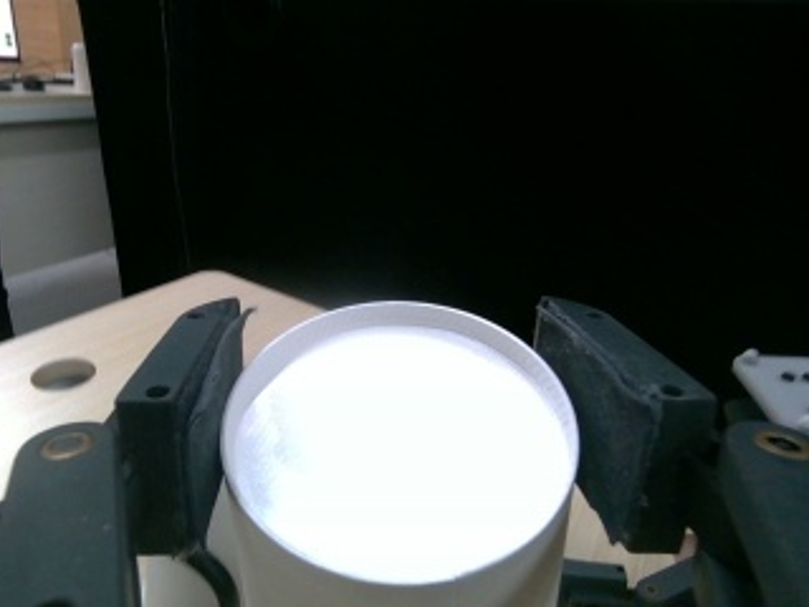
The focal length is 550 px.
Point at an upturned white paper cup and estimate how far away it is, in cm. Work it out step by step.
Position in the image: (398, 443)
Edge pixels: (221, 453), (577, 453)
Size in the image = 577 − 221 = 356 px
Real size ≈ 5.1 cm
Distance = focal length × real size / size in the image = 550 × 5.1 / 356 = 7.9 cm
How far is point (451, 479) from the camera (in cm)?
7.7
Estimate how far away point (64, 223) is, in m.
1.609
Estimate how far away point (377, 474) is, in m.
0.078
